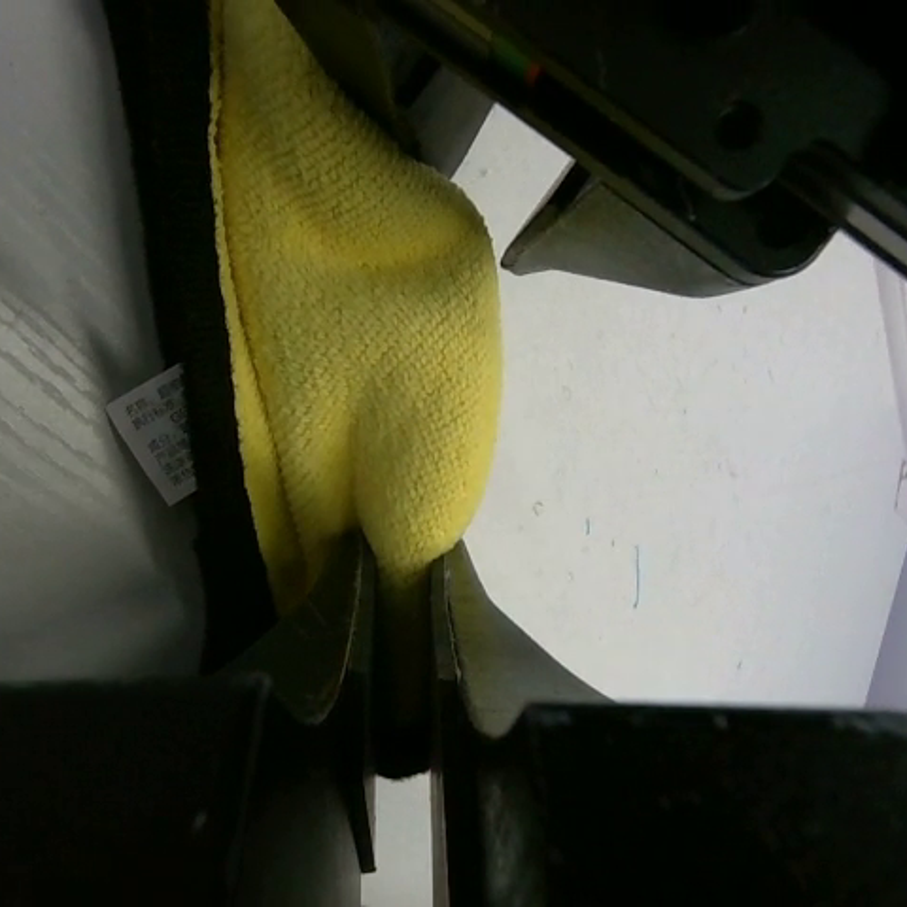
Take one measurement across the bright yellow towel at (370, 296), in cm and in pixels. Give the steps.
Physical span ≈ 4.6 cm
Endpoints: (228, 307), (496, 288)
Span in pixels = √((496 - 228)² + (307 - 288)²) = 269 px
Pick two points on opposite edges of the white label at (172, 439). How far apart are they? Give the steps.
Physical span ≈ 1.9 cm
Endpoints: (141, 387), (196, 479)
Span in pixels = √((196 - 141)² + (479 - 387)²) = 107 px
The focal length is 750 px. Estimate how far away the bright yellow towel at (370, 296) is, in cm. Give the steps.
Depth = focal length · physical span / span in pixels = 750 · 4.6 / 269 = 12.8 cm
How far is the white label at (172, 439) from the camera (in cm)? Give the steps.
Depth = focal length · physical span / span in pixels = 750 · 1.9 / 107 = 13.3 cm
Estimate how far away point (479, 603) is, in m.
0.11
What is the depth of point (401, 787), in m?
0.19
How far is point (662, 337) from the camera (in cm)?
26.4
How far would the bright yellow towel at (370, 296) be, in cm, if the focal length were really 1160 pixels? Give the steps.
Depth = focal length · physical span / span in pixels = 1160 · 4.6 / 269 = 19.8 cm
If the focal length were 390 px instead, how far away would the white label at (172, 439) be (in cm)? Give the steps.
Depth = focal length · physical span / span in pixels = 390 · 1.9 / 107 = 6.9 cm
